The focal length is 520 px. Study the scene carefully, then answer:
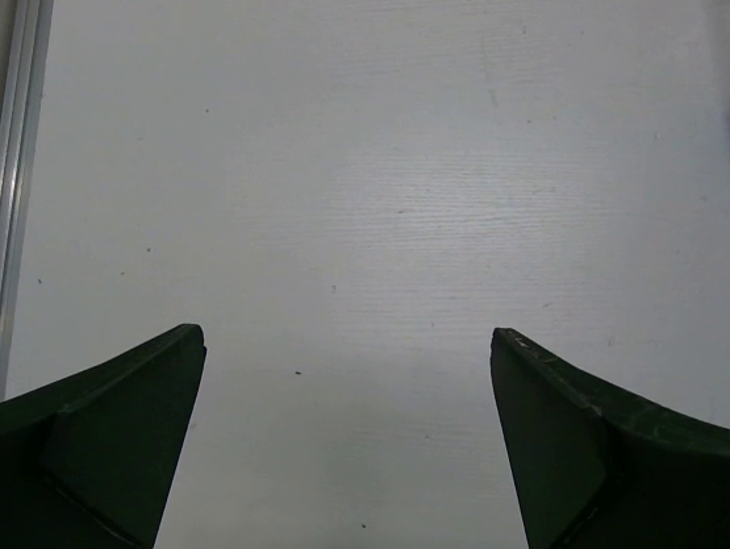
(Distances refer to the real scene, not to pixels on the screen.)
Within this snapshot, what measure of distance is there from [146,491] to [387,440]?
0.868 ft

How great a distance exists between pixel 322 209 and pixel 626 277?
223 mm

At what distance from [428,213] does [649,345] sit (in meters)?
0.178

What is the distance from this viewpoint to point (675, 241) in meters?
0.361

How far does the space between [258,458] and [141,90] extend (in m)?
0.308

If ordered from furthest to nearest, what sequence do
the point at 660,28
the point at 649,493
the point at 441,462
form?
the point at 660,28
the point at 441,462
the point at 649,493

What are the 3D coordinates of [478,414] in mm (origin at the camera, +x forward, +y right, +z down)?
(357, 78, 97)

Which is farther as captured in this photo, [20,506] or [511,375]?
[511,375]

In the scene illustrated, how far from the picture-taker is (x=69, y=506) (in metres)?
0.084

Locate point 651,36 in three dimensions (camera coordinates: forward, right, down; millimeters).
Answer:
(386, 215, -178)

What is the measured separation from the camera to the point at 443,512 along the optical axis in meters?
0.349

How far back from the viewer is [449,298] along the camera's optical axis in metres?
0.371

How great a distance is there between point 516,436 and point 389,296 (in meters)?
0.254

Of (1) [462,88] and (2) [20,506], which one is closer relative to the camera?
(2) [20,506]

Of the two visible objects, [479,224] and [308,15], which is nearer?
[479,224]

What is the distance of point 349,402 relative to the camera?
0.367 m

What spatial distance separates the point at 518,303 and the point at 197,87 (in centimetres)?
30.3

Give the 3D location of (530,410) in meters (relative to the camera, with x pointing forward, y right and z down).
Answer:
(0.113, 0.036, 0.030)

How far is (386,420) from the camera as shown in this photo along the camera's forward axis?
0.362 meters

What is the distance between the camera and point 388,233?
15.07 inches

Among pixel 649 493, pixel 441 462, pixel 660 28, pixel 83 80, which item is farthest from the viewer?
pixel 83 80

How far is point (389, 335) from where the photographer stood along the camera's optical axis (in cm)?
37.1

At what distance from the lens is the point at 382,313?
374 mm
